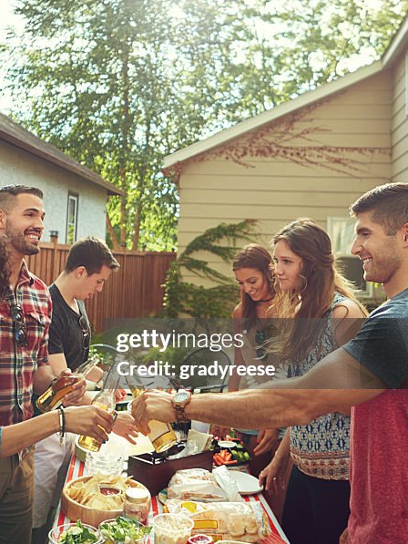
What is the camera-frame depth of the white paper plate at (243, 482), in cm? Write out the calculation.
Edges: (237, 469), (253, 495)
Actual span across the line of sight ≈ 10.3 cm
Apparent span = √((253 − 237)² + (495 − 469)²) = 31 px
Focal length ≈ 540 px
Depth = focal length × actual span / apparent span = 540 × 10.3 / 31 = 179.4 cm
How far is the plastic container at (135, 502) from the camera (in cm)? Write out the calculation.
Edges: (141, 485), (141, 523)
Actual span across the line of sight ≈ 10.2 cm
Apparent span = 523 − 485 = 38 px
Depth = focal length × actual span / apparent span = 540 × 10.2 / 38 = 144.9 cm
